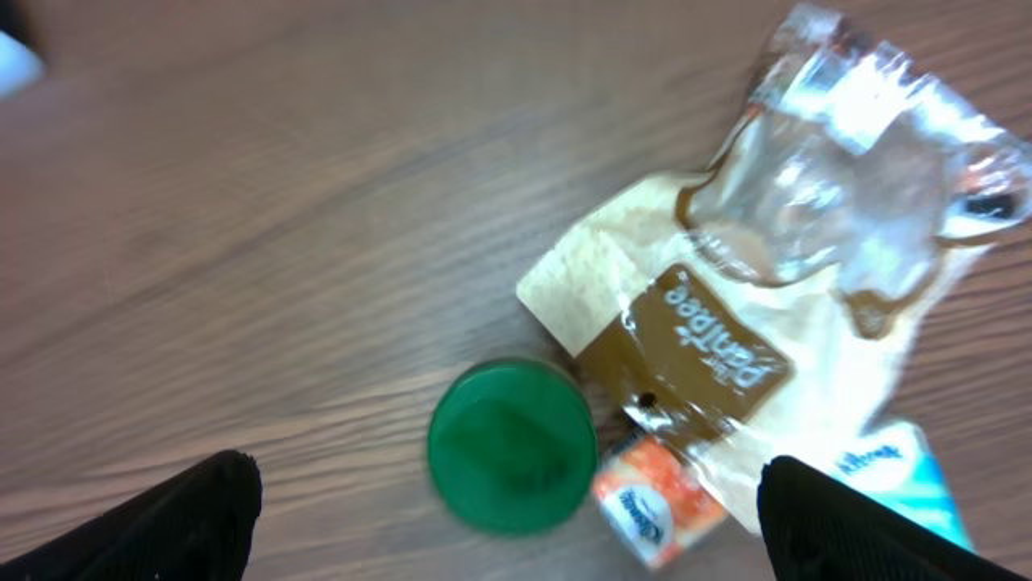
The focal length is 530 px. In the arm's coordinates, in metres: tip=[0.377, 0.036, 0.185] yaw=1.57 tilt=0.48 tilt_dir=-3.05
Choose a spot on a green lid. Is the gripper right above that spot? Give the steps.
Green lid: at (510, 441)
Where the gripper would land: (524, 394)
Offset right in the picture ≈ -0.006 m
Offset up in the picture ≈ -0.017 m
Picture right, in the arm's axes = (cos(yaw), sin(yaw)) = (cos(1.57), sin(1.57)) = (0.001, 1.000)
Picture up, in the arm's axes = (-sin(yaw), cos(yaw)) = (-1.000, 0.001)
Move = offset right × picture right + offset up × picture up = -0.006 × (0.001, 1.000) + (-0.017) × (-1.000, 0.001) = (0.017, -0.006) m
New position = tip + move = (0.377, 0.036) + (0.017, -0.006) = (0.394, 0.030) m
Length of the move = √(0.017² + (-0.006)²) = 0.018 m
Lined up (within 0.02 m)? 0.018 < 0.02, so yes
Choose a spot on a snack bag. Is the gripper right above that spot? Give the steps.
Snack bag: at (736, 291)
Where the gripper would land: (524, 394)
Offset right in the picture ≈ 0.091 m
Offset up in the picture ≈ 0.041 m
Picture right, in the arm's axes = (cos(yaw), sin(yaw)) = (cos(1.57), sin(1.57)) = (0.001, 1.000)
Picture up, in the arm's axes = (-sin(yaw), cos(yaw)) = (-1.000, 0.001)
Move = offset right × picture right + offset up × picture up = 0.091 × (0.001, 1.000) + 0.041 × (-1.000, 0.001) = (-0.041, 0.091) m
New position = tip + move = (0.377, 0.036) + (-0.041, 0.091) = (0.336, 0.127) m
Length of the move = √((-0.041)² + 0.091²) = 0.100 m
Lined up (within 0.02 m)? 0.100 ≥ 0.02, so no
